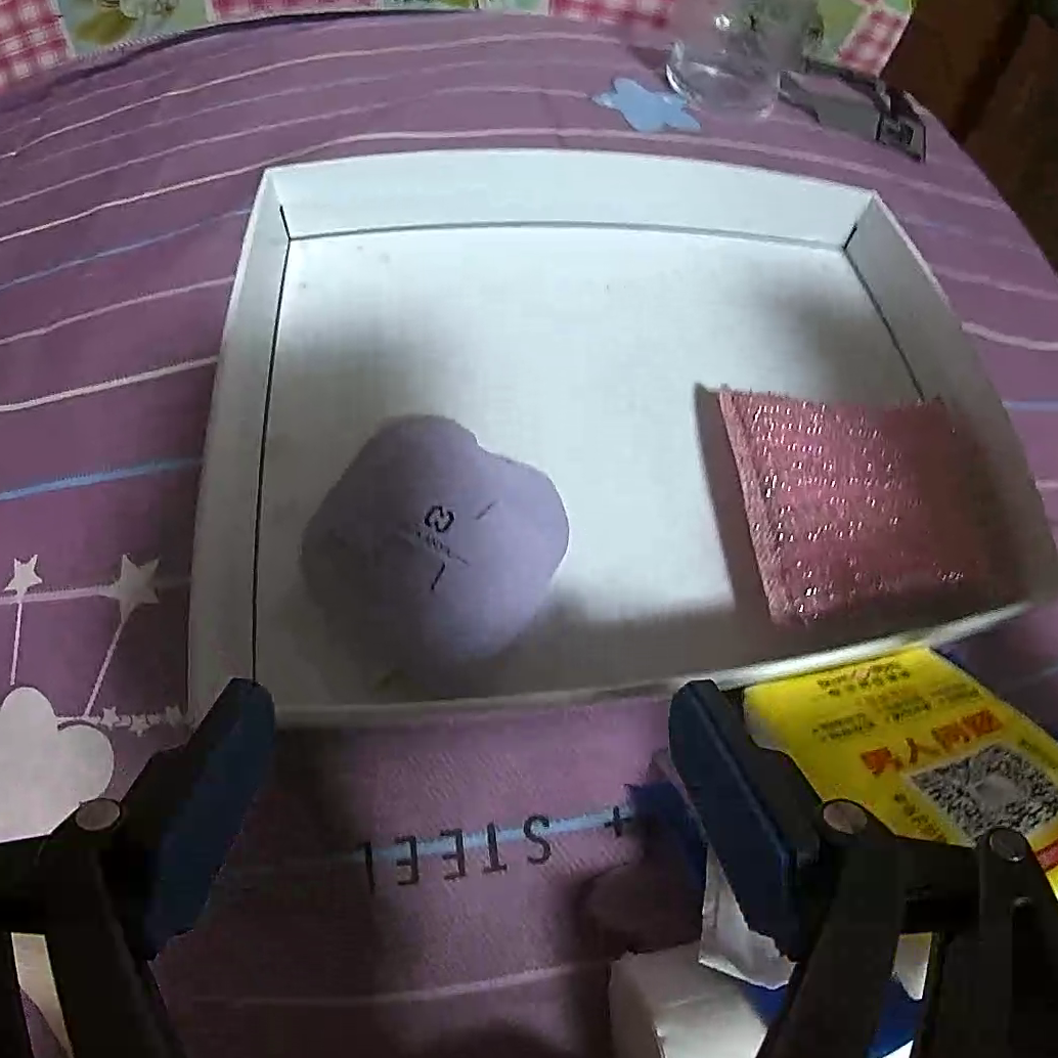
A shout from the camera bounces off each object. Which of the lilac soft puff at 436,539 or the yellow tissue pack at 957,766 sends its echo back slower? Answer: The lilac soft puff
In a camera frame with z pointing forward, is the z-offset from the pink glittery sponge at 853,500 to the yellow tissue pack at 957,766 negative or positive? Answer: Negative
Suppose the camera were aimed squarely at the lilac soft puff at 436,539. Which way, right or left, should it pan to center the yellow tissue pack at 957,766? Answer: Right
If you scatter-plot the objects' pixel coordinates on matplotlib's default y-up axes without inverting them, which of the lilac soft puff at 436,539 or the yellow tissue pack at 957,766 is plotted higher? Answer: The yellow tissue pack
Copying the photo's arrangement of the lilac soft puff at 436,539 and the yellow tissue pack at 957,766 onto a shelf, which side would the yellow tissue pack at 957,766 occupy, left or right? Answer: Right
